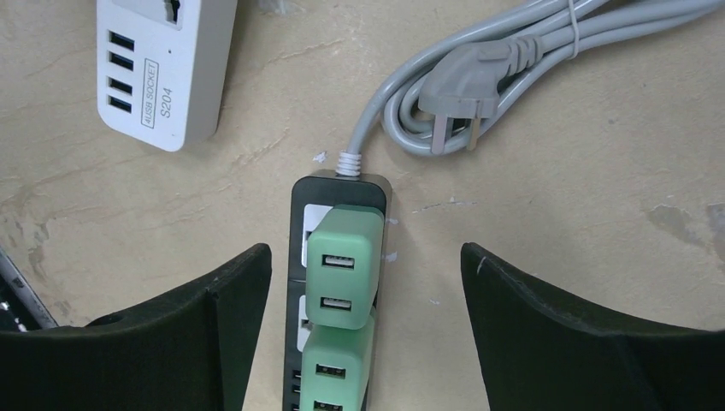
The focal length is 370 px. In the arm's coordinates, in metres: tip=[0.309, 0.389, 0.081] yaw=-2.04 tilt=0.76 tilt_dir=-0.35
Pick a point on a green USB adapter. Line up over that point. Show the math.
Green USB adapter: at (345, 239)
Spot straight below the gripper: (365, 249)
Gap right in the picture: about -0.006 m
Gap up in the picture: about 0.006 m
Picture right, in the arm's axes = (cos(yaw), sin(yaw)) = (cos(-2.04), sin(-2.04)) = (-0.452, -0.892)
Picture up, in the arm's axes = (-sin(yaw), cos(yaw)) = (0.892, -0.452)
Move = gap right * picture right + gap up * picture up = -0.006 * (-0.452, -0.892) + 0.006 * (0.892, -0.452) = (0.008, 0.003) m
Goal = tip + move = (0.309, 0.389) + (0.008, 0.003) = (0.317, 0.392) m
Length of the move = sqrt(0.008^2 + 0.003^2) = 0.009 m
Lined up before moving (within 0.02 m)? 0.009 < 0.02, so yes
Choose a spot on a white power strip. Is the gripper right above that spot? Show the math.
White power strip: at (164, 38)
Spot straight below the gripper: (365, 249)
Gap right in the picture: about -0.095 m
Gap up in the picture: about 0.091 m
Picture right, in the arm's axes = (cos(yaw), sin(yaw)) = (cos(-2.04), sin(-2.04)) = (-0.452, -0.892)
Picture up, in the arm's axes = (-sin(yaw), cos(yaw)) = (0.892, -0.452)
Move = gap right * picture right + gap up * picture up = -0.095 * (-0.452, -0.892) + 0.091 * (0.892, -0.452) = (0.124, 0.044) m
Goal = tip + move = (0.309, 0.389) + (0.124, 0.044) = (0.433, 0.433) m
Length of the move = sqrt(0.124^2 + 0.044^2) = 0.132 m
Lined up (within 0.02 m)? 0.132 >= 0.02, so no
